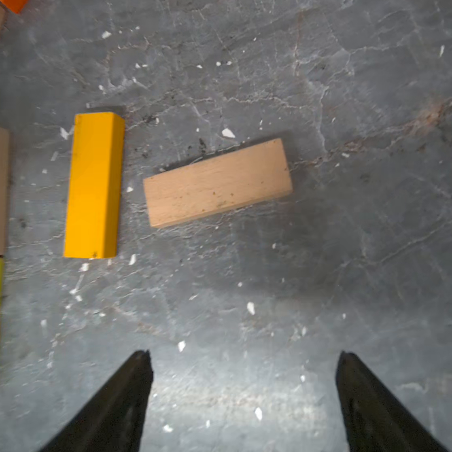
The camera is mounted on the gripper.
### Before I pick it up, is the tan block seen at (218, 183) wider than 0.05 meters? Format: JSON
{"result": false}

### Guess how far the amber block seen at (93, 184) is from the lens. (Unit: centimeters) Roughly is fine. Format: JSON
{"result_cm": 18}

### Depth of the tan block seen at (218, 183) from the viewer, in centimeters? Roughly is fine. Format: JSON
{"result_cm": 17}

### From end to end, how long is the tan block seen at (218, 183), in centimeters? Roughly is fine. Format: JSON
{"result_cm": 9}

